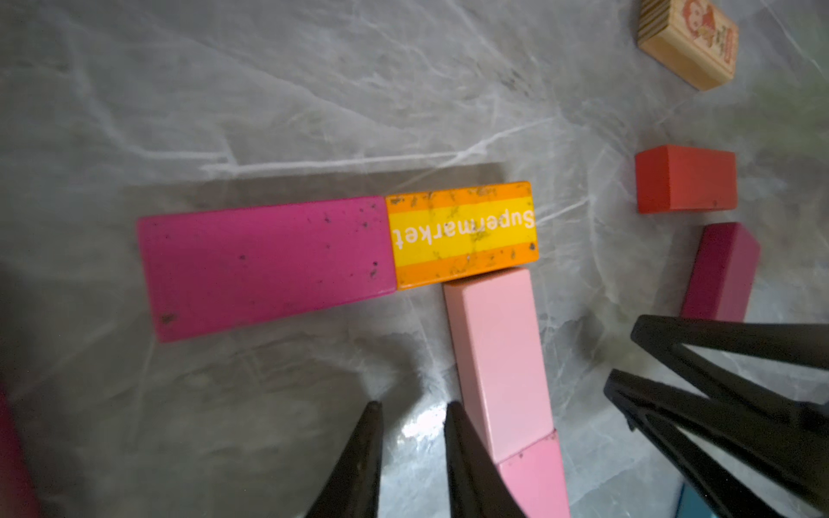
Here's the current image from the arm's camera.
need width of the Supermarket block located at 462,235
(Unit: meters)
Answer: Close to 0.027 m.
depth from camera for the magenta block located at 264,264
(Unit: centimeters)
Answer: 7.6 cm, roughly.
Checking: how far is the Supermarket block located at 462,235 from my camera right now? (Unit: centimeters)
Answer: That's 9.7 cm.
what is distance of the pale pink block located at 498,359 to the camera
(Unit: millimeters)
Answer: Maybe 102 mm.
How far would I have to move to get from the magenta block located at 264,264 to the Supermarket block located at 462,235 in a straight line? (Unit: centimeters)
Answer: Just about 6.0 cm.
